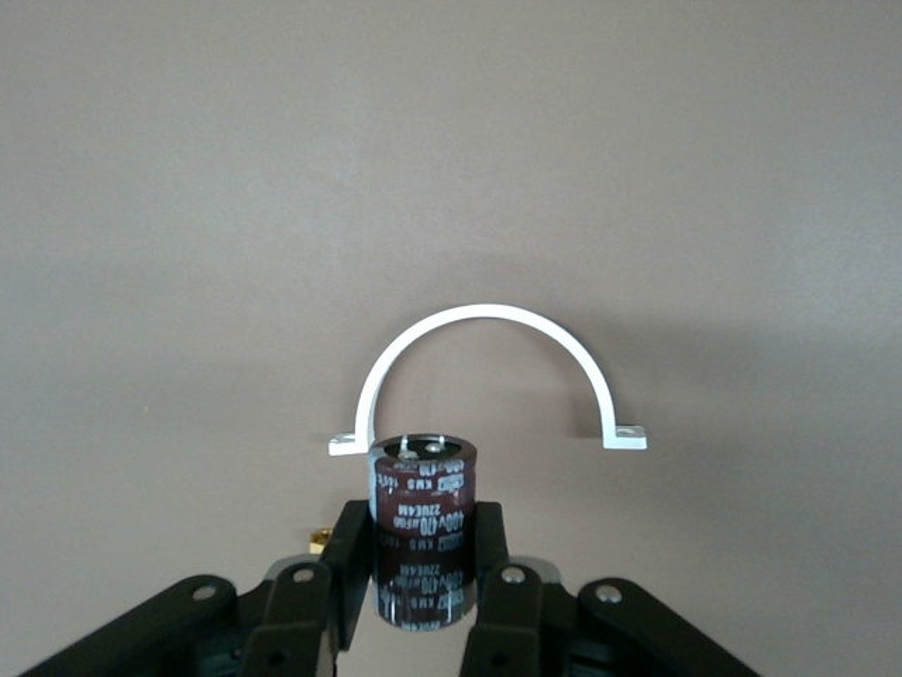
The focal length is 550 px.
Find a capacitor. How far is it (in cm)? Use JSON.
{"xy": [420, 473], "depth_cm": 13.8}
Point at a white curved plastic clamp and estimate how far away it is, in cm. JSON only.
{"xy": [615, 436], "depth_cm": 33.0}
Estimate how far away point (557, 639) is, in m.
0.107
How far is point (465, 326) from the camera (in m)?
0.356
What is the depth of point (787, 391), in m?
0.341
